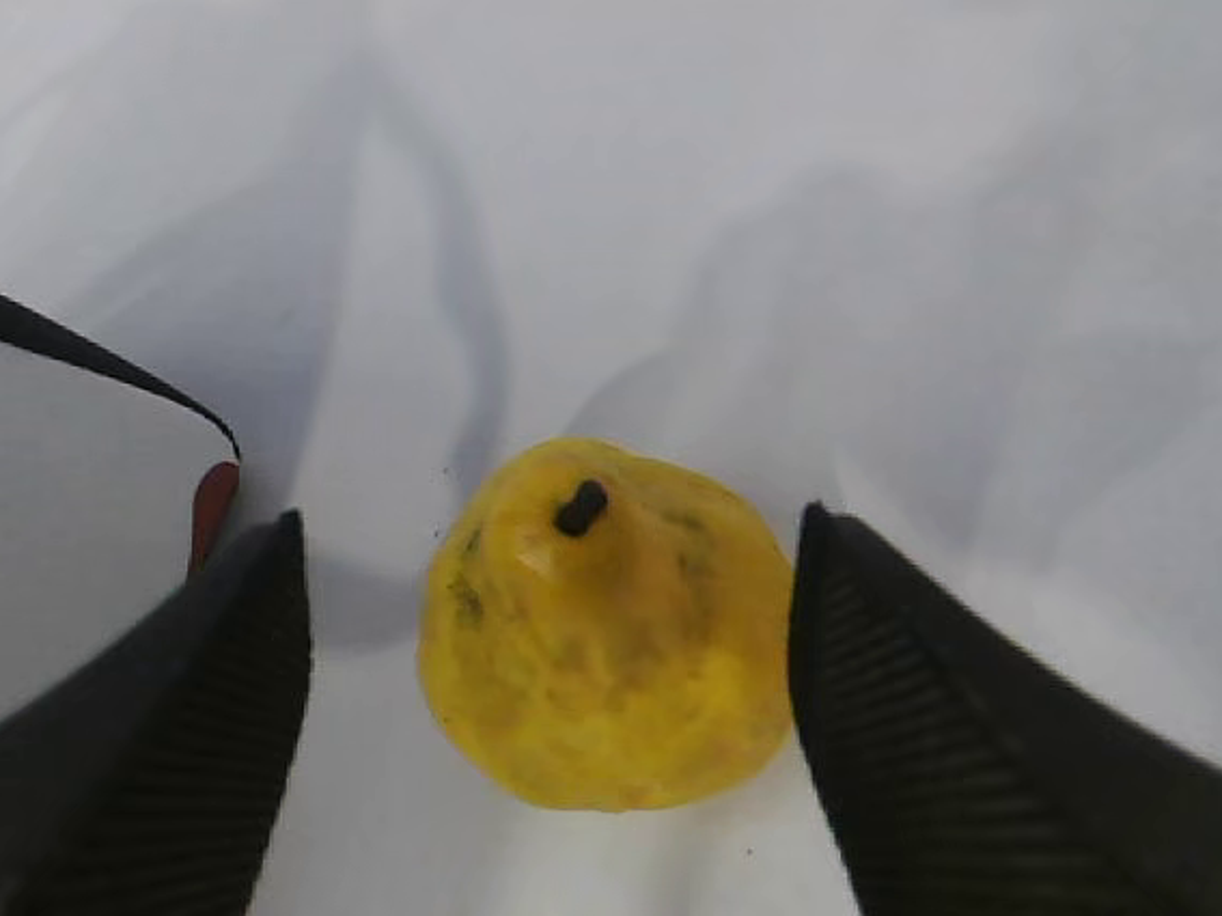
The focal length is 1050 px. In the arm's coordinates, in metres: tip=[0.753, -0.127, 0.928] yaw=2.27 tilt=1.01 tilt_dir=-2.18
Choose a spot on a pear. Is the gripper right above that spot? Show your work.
Pear: pixel (604, 626)
Going straight down, the gripper lands at: (681, 690)
Offset right in the picture ≈ -0.006 m
Offset up in the picture ≈ 0.005 m
Picture right, in the arm's axes = (cos(yaw), sin(yaw)) = (cos(2.27), sin(2.27)) = (-0.644, 0.765)
Picture up, in the arm's axes = (-sin(yaw), cos(yaw)) = (-0.765, -0.644)
Move = offset right × picture right + offset up × picture up = -0.006 × (-0.644, 0.765) + 0.005 × (-0.765, -0.644) = (0.000, -0.008) m
Target = tip + move = (0.753, -0.127) + (0.000, -0.008) = (0.753, -0.135) m
Distance to move = √(0.000² + (-0.008)²) = 0.008 m
Lined up (within 0.02 m)? 0.008 < 0.02, so yes
